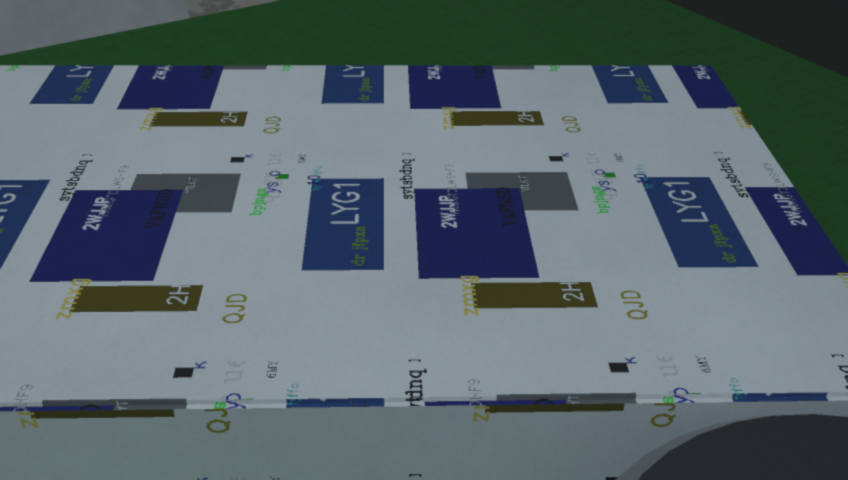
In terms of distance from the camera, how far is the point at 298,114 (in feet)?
0.811

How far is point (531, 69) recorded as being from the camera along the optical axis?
0.272 m

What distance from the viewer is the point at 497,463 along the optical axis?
0.169m

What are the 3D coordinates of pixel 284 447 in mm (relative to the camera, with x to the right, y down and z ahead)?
(-23, 35, 166)

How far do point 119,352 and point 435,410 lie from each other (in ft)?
0.182

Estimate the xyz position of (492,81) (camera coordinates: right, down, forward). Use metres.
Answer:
(0.018, -0.043, 0.265)

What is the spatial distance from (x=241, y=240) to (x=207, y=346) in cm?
3.3

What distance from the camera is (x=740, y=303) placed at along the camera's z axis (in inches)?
7.26

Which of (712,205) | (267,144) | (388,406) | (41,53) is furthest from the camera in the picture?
(41,53)

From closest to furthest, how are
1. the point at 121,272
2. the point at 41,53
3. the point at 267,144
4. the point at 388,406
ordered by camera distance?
the point at 388,406
the point at 121,272
the point at 267,144
the point at 41,53

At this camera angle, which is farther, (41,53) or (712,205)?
(41,53)

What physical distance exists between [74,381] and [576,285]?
92 mm

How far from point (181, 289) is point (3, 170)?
0.215 feet

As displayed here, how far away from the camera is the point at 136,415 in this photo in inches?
6.32

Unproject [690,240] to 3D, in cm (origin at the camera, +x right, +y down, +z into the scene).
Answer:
(5.4, 0.0, 20.2)

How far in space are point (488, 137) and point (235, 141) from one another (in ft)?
0.198

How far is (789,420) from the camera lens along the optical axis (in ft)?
0.511

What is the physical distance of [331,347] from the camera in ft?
0.564

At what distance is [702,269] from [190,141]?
0.121 m

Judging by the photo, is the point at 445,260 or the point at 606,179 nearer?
the point at 445,260

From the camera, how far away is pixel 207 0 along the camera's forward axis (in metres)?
2.354

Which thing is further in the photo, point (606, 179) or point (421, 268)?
point (606, 179)

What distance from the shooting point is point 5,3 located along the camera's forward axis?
1.119 metres
